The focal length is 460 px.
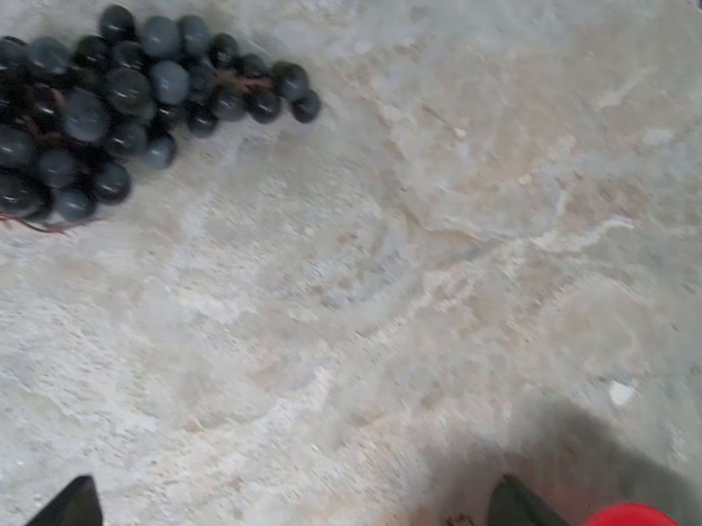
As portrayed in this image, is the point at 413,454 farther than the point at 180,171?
Yes

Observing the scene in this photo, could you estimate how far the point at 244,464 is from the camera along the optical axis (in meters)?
0.24

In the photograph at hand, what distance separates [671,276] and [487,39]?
0.20m

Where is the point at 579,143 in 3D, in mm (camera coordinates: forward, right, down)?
(348, 159, -81)

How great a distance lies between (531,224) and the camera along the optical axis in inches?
12.75

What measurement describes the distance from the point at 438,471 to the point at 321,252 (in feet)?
0.43

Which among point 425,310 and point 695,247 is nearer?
point 425,310

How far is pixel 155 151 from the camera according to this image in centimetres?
20.9

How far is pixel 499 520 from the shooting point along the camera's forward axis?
9.7 centimetres

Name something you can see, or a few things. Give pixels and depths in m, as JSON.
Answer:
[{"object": "grapes", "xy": [99, 110], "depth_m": 0.170}]

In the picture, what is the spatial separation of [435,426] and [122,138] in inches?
8.68

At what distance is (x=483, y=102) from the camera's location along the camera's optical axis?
321 millimetres

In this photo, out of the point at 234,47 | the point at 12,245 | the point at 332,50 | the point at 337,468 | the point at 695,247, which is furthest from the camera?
the point at 695,247

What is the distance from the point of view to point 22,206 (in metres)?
0.18

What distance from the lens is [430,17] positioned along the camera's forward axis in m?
0.31

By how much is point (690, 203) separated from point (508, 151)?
0.525 feet

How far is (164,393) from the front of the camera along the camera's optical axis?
0.23 meters

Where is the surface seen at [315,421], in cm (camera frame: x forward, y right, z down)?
(25.5, -2.1, 7.9)
